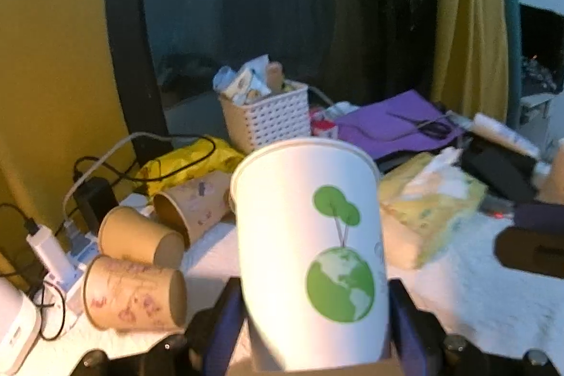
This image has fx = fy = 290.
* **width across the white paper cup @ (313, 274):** 54 mm.
